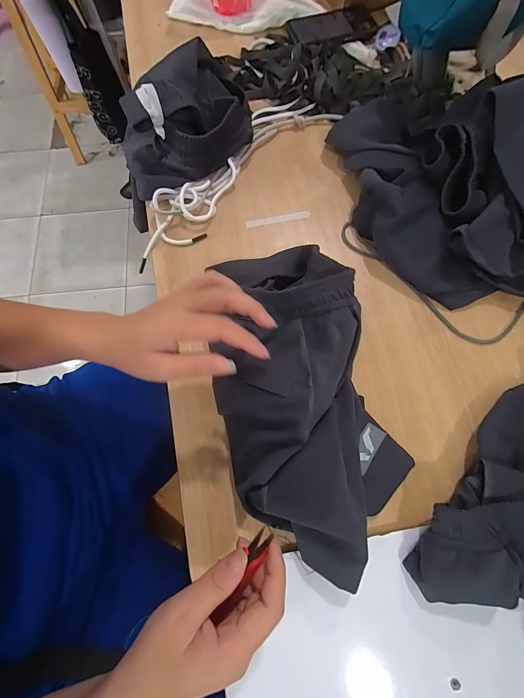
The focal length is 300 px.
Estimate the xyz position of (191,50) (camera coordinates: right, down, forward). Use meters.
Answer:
(-0.104, -0.443, 0.448)

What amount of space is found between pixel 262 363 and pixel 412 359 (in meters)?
0.211

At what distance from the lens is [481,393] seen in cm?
37.4

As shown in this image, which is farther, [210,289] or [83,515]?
[83,515]

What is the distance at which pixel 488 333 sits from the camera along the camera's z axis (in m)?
0.395

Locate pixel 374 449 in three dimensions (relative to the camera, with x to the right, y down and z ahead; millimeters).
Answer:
(125, 112, 337)

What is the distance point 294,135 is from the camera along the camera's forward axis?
19.78 inches

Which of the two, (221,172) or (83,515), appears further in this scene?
(221,172)

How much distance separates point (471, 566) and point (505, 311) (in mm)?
310

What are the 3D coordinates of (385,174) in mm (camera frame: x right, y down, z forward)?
(168, -238, 410)

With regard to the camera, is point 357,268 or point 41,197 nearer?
point 357,268

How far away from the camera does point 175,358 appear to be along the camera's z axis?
244mm

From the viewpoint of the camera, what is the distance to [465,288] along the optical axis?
1.280 feet

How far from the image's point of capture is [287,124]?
0.504m

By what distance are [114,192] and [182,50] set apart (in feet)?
3.872

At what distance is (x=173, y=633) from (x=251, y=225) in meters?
0.453

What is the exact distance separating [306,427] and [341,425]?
4.5 cm

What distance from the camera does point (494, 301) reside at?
40.8 cm

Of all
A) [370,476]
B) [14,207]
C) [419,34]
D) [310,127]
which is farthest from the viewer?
[14,207]

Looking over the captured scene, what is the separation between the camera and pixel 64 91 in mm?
1322

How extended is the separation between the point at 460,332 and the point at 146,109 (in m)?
0.505

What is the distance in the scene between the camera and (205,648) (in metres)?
0.197

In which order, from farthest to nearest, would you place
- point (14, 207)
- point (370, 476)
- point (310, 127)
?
point (14, 207), point (310, 127), point (370, 476)
